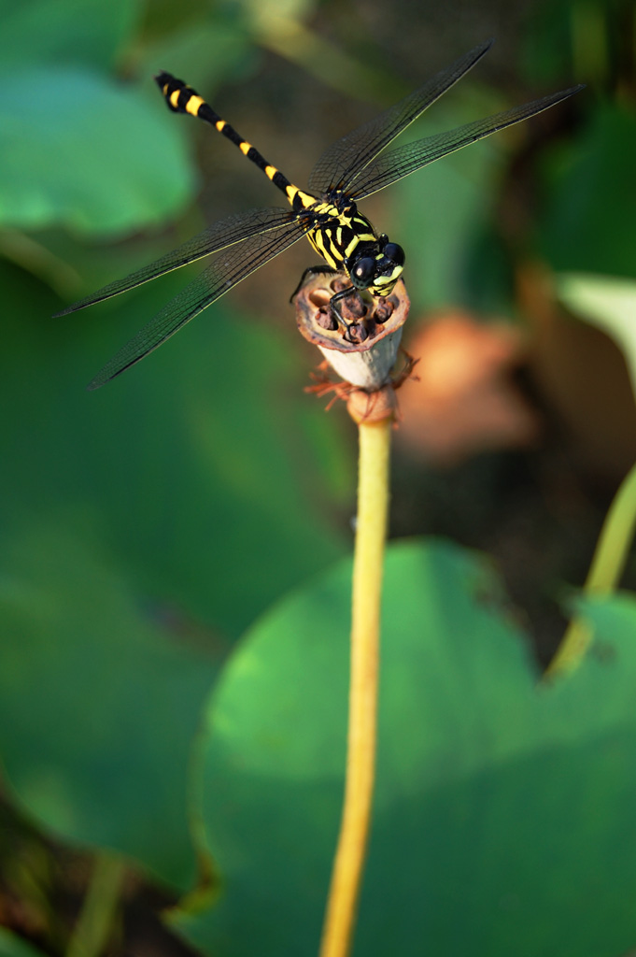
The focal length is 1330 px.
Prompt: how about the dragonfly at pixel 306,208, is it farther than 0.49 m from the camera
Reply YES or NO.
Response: NO.

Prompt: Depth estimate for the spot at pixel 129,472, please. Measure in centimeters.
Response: Approximately 27.9 cm.

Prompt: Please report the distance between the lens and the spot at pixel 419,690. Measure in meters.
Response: Approximately 0.225 m.

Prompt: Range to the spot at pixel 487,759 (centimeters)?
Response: Approximately 22.2 cm.

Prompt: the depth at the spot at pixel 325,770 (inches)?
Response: Approximately 8.9 in.

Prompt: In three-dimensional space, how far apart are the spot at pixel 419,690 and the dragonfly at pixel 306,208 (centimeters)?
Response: Approximately 8.2 cm.

